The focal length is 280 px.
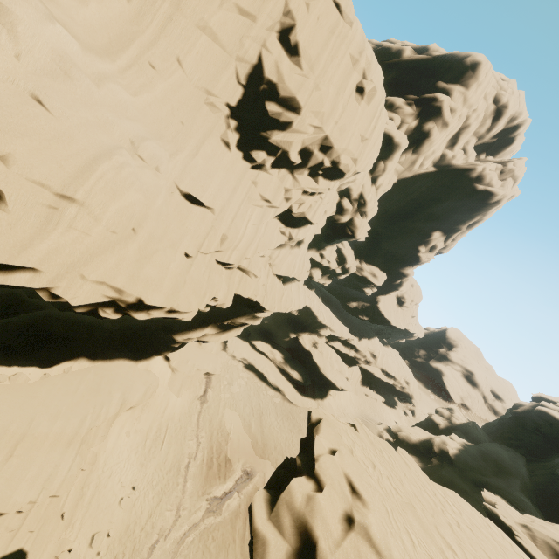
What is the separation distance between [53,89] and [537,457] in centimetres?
4962

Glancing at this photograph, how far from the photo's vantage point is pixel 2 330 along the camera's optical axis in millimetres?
16578

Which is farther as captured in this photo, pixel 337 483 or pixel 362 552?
pixel 337 483

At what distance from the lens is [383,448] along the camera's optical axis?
10.8m

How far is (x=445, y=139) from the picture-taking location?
33094 millimetres

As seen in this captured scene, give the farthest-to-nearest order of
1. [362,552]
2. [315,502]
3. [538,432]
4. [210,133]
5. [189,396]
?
[538,432] → [189,396] → [210,133] → [315,502] → [362,552]

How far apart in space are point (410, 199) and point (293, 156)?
1144 inches

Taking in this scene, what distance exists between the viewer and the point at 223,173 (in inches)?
535

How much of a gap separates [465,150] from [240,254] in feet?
120

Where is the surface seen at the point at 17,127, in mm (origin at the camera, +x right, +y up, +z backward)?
(-5261, 3048, -5621)

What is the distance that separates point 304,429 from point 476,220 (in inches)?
1533

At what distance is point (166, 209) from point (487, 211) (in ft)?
150

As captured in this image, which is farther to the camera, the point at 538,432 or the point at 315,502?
the point at 538,432

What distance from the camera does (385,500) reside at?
7.26 metres

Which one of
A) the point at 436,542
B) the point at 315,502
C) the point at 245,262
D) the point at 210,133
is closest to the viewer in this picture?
the point at 315,502

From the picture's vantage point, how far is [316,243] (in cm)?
3064

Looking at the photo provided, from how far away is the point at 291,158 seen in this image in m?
15.6

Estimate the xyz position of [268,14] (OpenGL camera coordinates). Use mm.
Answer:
(-514, 12478, -13156)

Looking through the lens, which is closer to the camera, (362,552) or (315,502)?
(362,552)

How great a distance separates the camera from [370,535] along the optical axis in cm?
614

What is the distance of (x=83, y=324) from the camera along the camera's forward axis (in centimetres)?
1962

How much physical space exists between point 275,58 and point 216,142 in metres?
5.22

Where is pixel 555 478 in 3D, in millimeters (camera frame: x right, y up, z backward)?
(27508, -19773, -27812)
